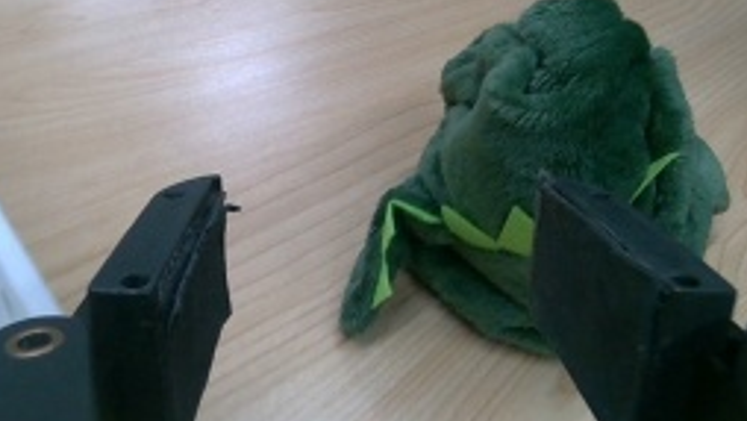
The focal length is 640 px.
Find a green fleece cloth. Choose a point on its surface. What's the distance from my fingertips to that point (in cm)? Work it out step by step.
Where the fingertips would meet: pixel (369, 231), depth ≈ 11.4 cm
Green fleece cloth: pixel (569, 107), depth ≈ 17.6 cm
Forward = object depth - fingertip depth = 17.6 - 11.4 = 6.2 cm
Right of the fingertips ≈ 6.1 cm
Down from the fingertips ≈ -3.0 cm
Straight-line distance = √(forward² + right² + down²) = √(6.2² + 6.1² + (-3.0)²) = 9.2 cm
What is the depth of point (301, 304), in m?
0.217
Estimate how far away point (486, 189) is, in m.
0.186
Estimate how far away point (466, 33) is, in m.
0.363
